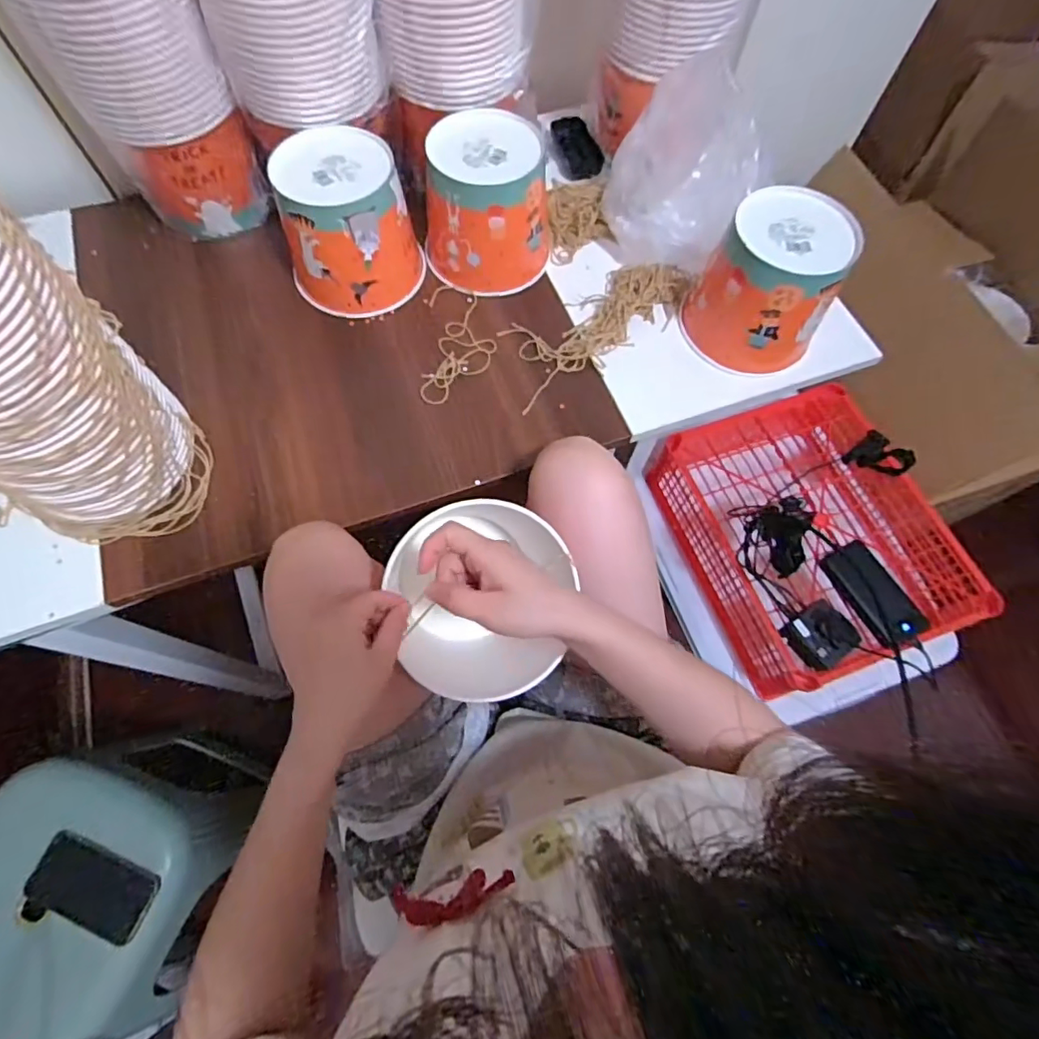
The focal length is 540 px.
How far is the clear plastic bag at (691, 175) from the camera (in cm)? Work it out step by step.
Edges: (735, 77), (621, 263)
Actual size across the line of sight ≈ 25.2 cm
Size in pixels = √((735 - 621)² + (263 - 77)²) = 218 px
Distance = focal length · actual size / size in pixels = 540 · 25.2 / 218 = 62.4 cm
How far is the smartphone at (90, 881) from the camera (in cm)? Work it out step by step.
Edges: (35, 868), (139, 923)
Actual size across the line of sight ≈ 14.4 cm
Size in pixels = √((139 - 35)² + (923 - 868)²) = 118 px
Distance = focal length · actual size / size in pixels = 540 · 14.4 / 118 = 65.9 cm
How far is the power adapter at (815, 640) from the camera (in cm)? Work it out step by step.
Edges: (795, 613), (837, 665)
Actual size across the line of sight ≈ 9.5 cm
Size in pixels = √((837 - 795)² + (665 - 613)²) = 67 px
Distance = focal length · actual size / size in pixels = 540 · 9.5 / 67 = 76.6 cm
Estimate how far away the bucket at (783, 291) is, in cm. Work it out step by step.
Edges: (819, 192), (721, 368)
Actual size across the line of sight ≈ 22.5 cm
Size in pixels = √((819 - 721)² + (368 - 192)²) = 201 px
Distance = focal length · actual size / size in pixels = 540 · 22.5 / 201 = 60.4 cm
